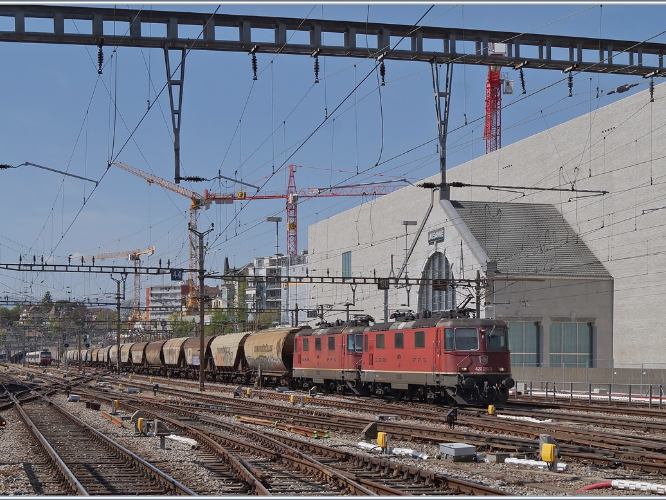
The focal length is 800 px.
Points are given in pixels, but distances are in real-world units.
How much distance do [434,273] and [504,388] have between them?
28.4 m

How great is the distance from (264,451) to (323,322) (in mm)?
25849

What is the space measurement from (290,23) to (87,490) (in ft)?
30.4

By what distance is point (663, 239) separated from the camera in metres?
43.2

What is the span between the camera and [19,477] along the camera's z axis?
1388cm

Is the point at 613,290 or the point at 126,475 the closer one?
the point at 126,475

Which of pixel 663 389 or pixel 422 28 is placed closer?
pixel 422 28

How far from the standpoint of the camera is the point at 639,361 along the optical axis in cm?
4516

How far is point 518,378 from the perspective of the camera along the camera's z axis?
41414 millimetres

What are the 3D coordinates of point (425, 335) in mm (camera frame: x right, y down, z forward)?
(3320, 3056, 28697)

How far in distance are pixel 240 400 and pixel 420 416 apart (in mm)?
10359

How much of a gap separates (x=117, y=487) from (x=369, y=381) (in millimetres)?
20908

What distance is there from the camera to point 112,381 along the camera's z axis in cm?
5530

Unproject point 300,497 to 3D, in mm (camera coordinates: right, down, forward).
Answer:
(-450, 3424, 11122)

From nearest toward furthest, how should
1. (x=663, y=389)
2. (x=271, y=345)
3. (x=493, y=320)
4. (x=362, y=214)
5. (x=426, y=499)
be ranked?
(x=426, y=499)
(x=493, y=320)
(x=663, y=389)
(x=271, y=345)
(x=362, y=214)

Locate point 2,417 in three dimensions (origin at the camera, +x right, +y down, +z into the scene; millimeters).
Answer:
(-10996, 5589, 26640)

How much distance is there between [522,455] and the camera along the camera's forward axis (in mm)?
15347

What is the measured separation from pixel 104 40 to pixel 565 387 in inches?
1241

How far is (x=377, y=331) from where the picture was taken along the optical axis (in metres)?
32.5

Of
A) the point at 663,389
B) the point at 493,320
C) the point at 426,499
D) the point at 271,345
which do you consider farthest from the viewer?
the point at 271,345

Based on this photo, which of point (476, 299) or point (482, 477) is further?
point (476, 299)

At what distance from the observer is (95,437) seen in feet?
65.0

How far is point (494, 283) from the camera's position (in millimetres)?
49104
